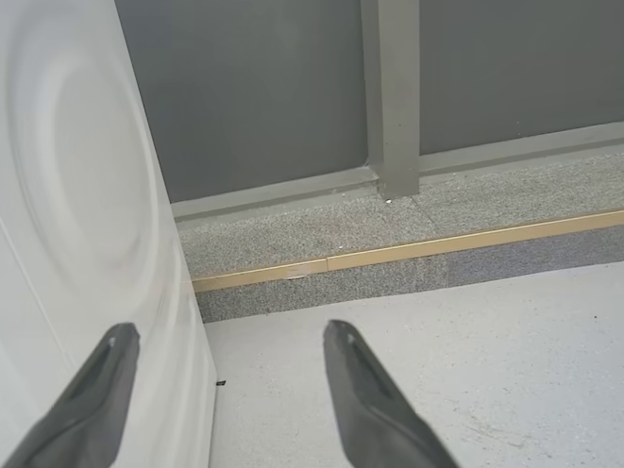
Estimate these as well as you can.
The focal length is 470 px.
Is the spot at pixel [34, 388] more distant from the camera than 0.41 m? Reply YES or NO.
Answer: NO.
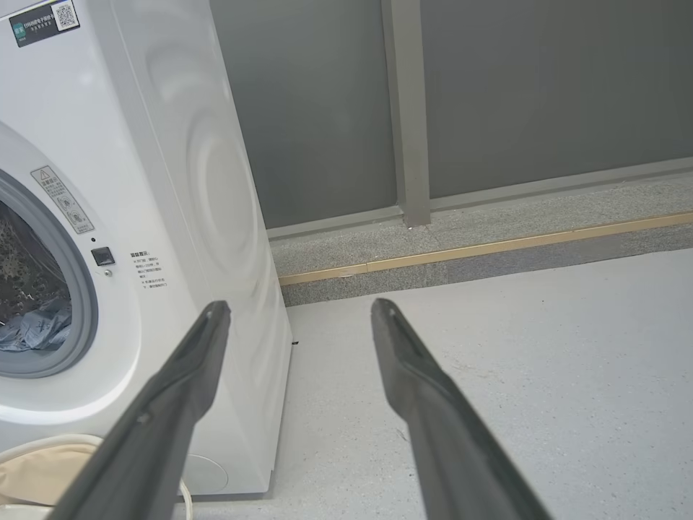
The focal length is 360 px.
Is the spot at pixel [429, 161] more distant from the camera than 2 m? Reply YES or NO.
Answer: NO.
